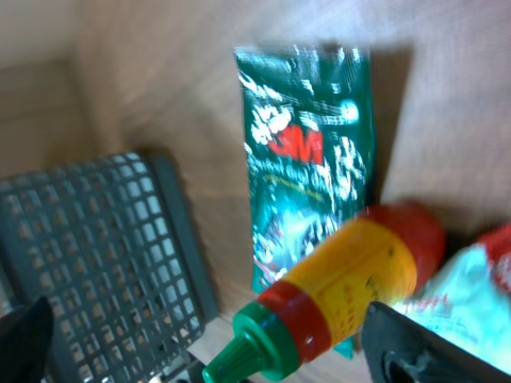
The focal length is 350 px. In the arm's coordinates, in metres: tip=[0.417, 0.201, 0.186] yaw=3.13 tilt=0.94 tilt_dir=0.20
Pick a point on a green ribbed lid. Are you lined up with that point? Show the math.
Green ribbed lid: at (261, 350)
Spot straight below the gripper: (490, 137)
Offset right in the picture ≈ -0.015 m
Offset up in the picture ≈ -0.081 m
Picture right, in the arm's axes = (cos(yaw), sin(yaw)) = (cos(3.13), sin(3.13)) = (-1.000, 0.012)
Picture up, in the arm's axes = (-sin(yaw), cos(yaw)) = (-0.012, -1.000)
Move = offset right · picture right + offset up · picture up = -0.015 · (-1.000, 0.012) + (-0.081) · (-0.012, -1.000) = (0.016, 0.081) m
Target = tip + move = (0.417, 0.201) + (0.016, 0.081) = (0.433, 0.282) m
Length of the move = √(0.016² + 0.081²) = 0.083 m
Lined up (within 0.02 m)? 0.083 ≥ 0.02, so no
